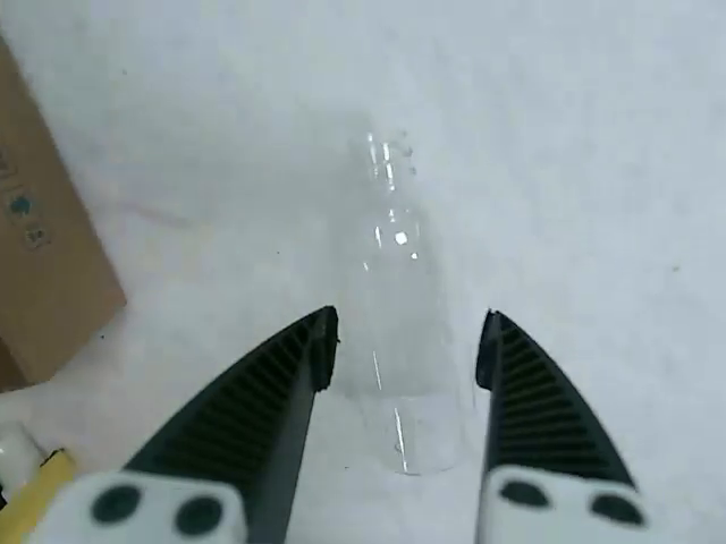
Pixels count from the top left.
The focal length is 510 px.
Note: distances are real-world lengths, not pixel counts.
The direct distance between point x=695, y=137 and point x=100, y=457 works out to 26.4 centimetres.
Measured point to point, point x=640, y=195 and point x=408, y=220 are 7.6 centimetres apart.
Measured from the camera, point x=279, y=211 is 17.7 centimetres away.
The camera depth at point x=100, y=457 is 22.9 centimetres.
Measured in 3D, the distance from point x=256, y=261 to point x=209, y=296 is 2.4 centimetres.
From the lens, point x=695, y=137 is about 16.1 centimetres away.
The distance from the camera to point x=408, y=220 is 17.6 centimetres.
